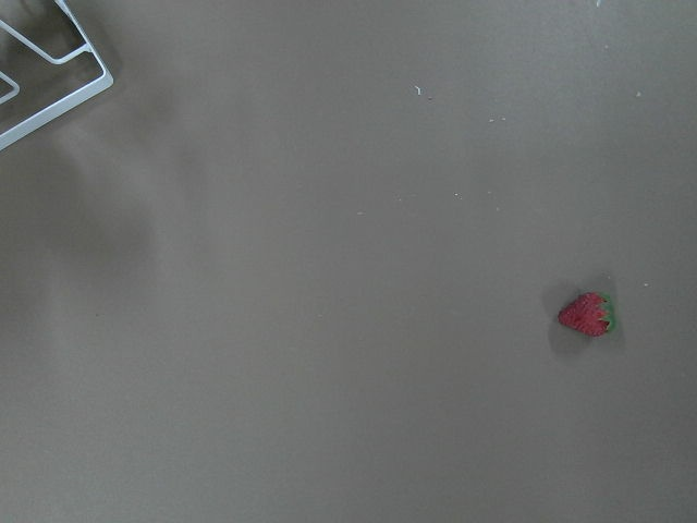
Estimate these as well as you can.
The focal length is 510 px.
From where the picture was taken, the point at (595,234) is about 15.2 inches away.
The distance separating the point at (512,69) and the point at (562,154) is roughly 3.0 inches.
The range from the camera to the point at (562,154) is 15.4 inches.
